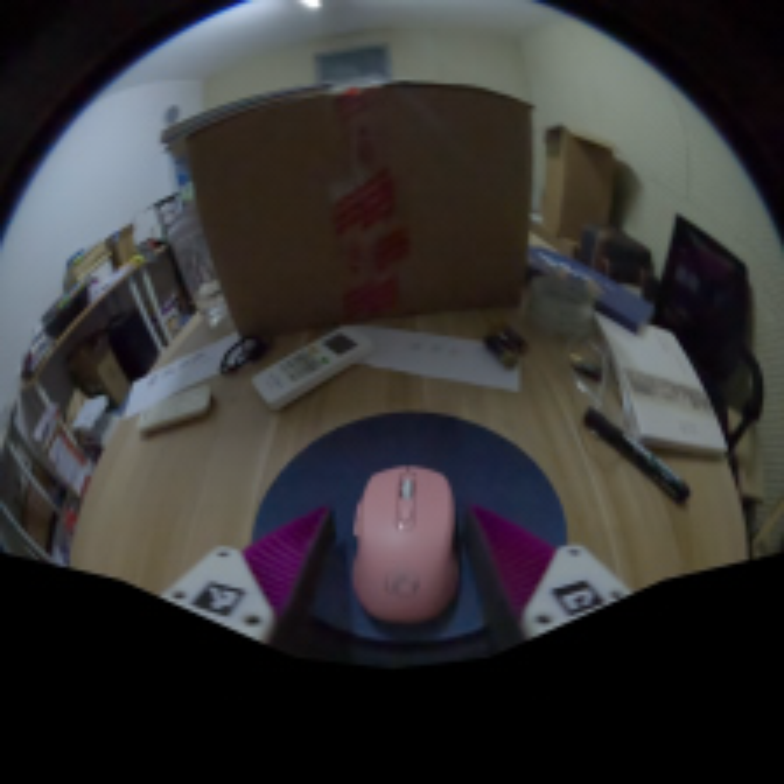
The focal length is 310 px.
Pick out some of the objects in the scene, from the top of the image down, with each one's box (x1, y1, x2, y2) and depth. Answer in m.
- cardboard box: [186, 84, 532, 336]; 0.287 m
- cardboard box: [542, 126, 616, 242]; 1.193 m
- clear plastic container: [168, 203, 228, 326]; 0.383 m
- clear plastic container: [528, 276, 595, 340]; 0.327 m
- white remote control: [252, 326, 371, 410]; 0.311 m
- white paper sheet: [360, 326, 522, 392]; 0.332 m
- white paper sheet: [126, 332, 238, 416]; 0.371 m
- white remote control: [136, 385, 210, 434]; 0.296 m
- dark blue round mat: [252, 413, 567, 644]; 0.227 m
- pink computer mouse: [354, 466, 458, 623]; 0.147 m

